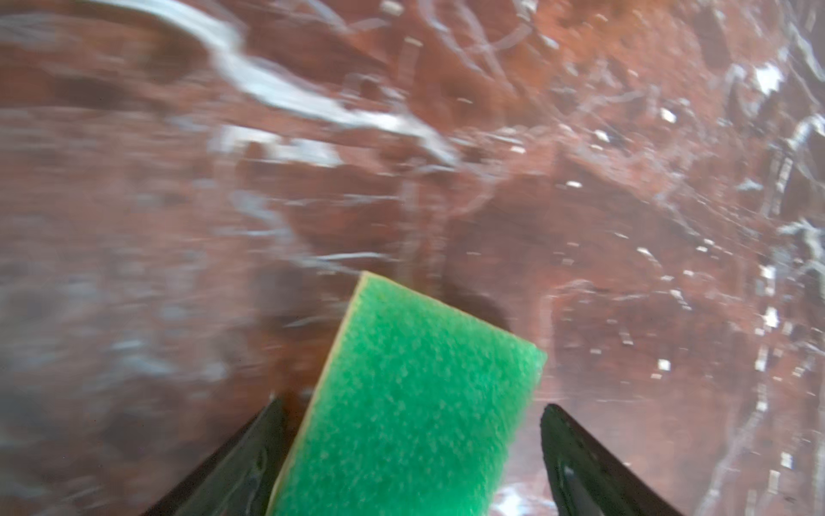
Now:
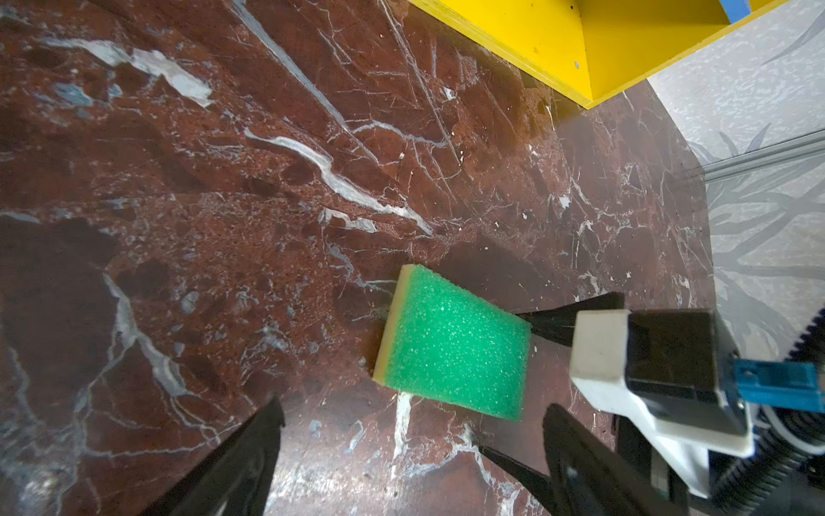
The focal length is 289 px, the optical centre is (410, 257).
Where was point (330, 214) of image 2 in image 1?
[240, 137]
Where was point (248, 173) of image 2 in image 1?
[68, 67]
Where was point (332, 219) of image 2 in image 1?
[245, 144]
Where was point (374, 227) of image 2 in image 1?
[332, 156]
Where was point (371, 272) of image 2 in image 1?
[325, 239]
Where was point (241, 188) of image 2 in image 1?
[58, 98]
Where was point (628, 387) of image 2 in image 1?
moved
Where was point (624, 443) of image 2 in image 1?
moved
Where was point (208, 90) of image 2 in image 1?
out of view
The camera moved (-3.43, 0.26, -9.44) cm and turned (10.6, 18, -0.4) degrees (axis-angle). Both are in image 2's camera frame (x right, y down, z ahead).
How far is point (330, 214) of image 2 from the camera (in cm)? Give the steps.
In image 1: (240, 137)
Lens distortion: small
Corrected for the turn = (240, 137) rotated by (-10.6, -18, 0.4) degrees = (105, 170)
Disparity in x = 105 - 330 = -225 px
Pixels from centre = 105 - 410 = -305 px
Depth = (focal length * move right - pixels from centre * move ahead) / disparity = (289 * (-3.43) - (-305) * (-9.44)) / (-225) = (-991.27 - 2879.2) / (-225) = -3870.47 / (-225) = 17.2 cm
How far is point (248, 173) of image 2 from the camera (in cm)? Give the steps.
In image 1: (68, 67)
Lens distortion: small, but non-square pixels can throw off triangulation
Depth by eye ~ 15.0 cm
